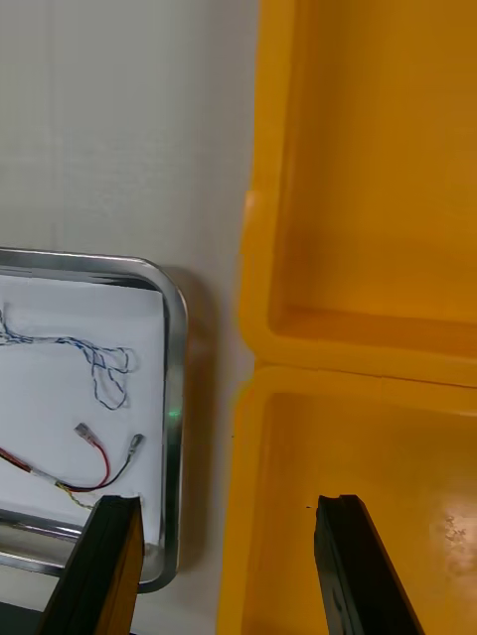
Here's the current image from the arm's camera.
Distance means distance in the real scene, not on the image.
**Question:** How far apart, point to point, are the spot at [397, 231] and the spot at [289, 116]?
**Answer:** ~11 cm

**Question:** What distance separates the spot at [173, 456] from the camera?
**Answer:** ~27 cm

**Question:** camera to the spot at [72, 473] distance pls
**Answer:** ~32 cm

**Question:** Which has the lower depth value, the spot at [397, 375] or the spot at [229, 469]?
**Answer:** the spot at [397, 375]

